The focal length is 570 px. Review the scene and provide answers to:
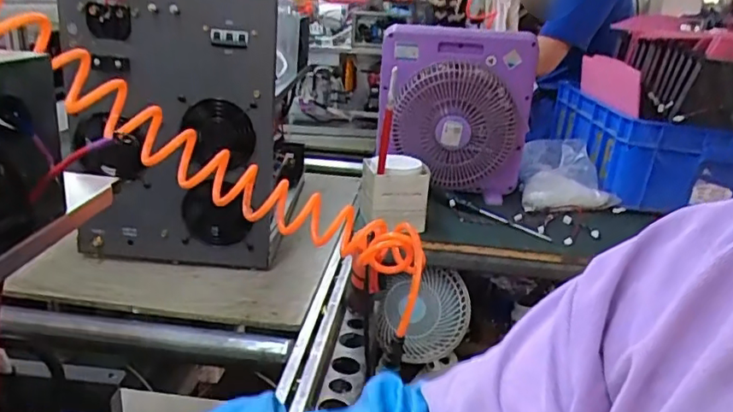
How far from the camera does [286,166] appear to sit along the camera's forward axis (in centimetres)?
120.5

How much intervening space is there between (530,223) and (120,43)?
772mm

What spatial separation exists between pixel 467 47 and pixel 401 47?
14.0cm

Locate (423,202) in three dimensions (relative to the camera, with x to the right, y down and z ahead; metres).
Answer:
(0.103, -0.007, 1.029)

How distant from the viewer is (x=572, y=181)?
1225 mm

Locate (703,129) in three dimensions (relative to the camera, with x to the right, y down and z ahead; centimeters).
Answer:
(66.7, -15.1, 112.8)

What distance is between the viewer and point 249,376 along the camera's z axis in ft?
2.571

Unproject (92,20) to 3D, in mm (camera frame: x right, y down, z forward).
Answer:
(-358, -243, 745)

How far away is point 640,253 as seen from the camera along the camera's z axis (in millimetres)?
257

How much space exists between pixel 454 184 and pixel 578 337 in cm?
93.5

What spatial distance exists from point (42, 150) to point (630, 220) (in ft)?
3.613

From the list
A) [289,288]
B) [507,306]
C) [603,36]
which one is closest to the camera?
[289,288]

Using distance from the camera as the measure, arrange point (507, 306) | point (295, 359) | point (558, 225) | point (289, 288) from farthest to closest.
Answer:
point (507, 306) > point (558, 225) > point (289, 288) > point (295, 359)

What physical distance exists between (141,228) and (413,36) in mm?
571

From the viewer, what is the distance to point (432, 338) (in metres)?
1.121

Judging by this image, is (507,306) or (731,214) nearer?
(731,214)

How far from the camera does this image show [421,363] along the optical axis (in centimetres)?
114.7

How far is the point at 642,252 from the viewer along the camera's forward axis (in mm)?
256

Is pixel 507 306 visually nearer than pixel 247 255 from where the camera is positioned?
No

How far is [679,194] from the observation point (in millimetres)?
1191

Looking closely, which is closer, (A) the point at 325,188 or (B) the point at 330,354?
(B) the point at 330,354

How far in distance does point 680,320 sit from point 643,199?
1.068 meters

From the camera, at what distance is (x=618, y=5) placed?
1.700 m
